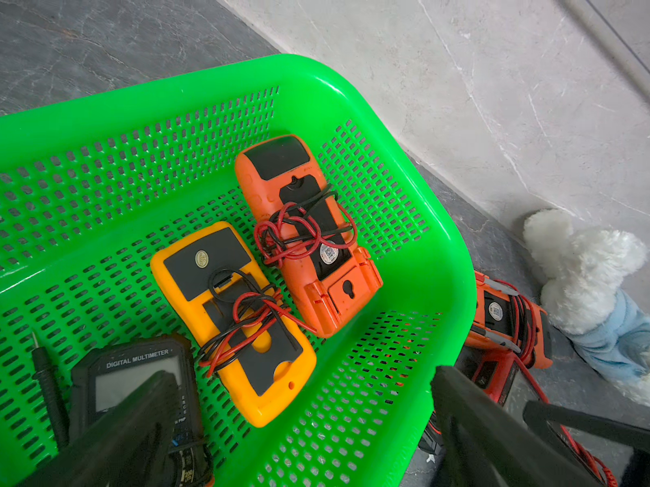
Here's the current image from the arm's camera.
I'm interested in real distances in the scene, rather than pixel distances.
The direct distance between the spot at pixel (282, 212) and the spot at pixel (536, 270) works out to twenty inches.
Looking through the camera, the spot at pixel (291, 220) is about nine inches away.
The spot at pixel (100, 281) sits eight inches from the camera.
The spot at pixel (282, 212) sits nine inches from the camera.
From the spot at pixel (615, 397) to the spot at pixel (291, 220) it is twenty-five inches.
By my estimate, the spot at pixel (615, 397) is twenty inches from the camera.
